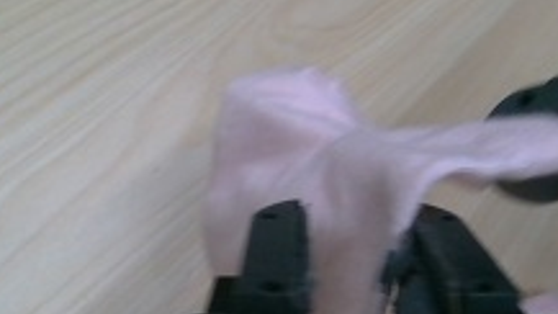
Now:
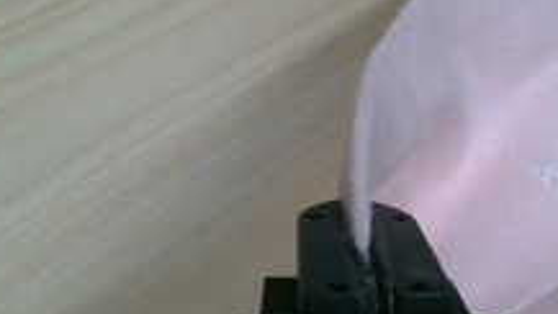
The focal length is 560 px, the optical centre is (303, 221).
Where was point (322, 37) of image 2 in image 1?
[111, 273]
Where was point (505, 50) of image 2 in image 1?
hidden
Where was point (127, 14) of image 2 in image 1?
out of view
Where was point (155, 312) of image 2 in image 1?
out of view
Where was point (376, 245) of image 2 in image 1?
on the gripper
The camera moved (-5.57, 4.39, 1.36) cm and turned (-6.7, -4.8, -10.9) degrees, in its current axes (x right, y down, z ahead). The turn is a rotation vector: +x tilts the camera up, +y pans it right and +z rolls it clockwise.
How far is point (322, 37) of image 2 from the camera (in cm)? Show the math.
In image 1: (111, 273)
Lens distortion: small
Corrected for the turn = (111, 273) rotated by (6.7, 4.8, 10.9) degrees = (162, 175)
Parallax in x = 162 - 322 = -160 px
Pixels from centre = 162 - 303 = -141 px
Depth = (focal length * move right - pixels from centre * move ahead) / parallax = (560 * (-5.57) - (-141) * 1.36) / (-160) = (-3119.2 - (-191.76)) / (-160) = -2927.44 / (-160) = 18.3 cm
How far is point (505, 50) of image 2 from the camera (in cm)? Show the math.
In image 1: hidden, so can't triangulate
Depth by eye: about 13.7 cm
